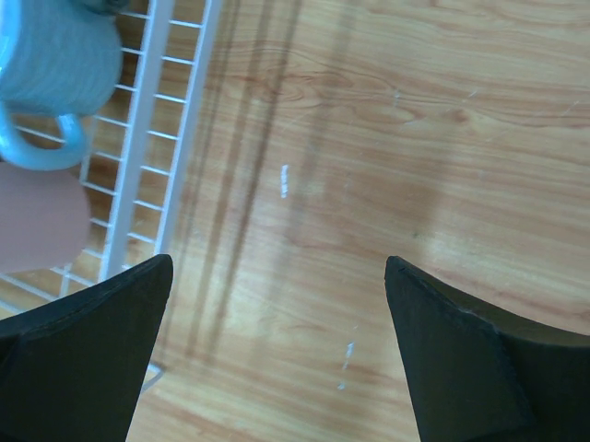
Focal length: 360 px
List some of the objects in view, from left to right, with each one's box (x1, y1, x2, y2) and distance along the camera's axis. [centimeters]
- white wire dish rack: [0, 0, 222, 317], 20.1 cm
- blue mug: [0, 0, 123, 170], 21.1 cm
- pink cup: [0, 163, 90, 273], 25.0 cm

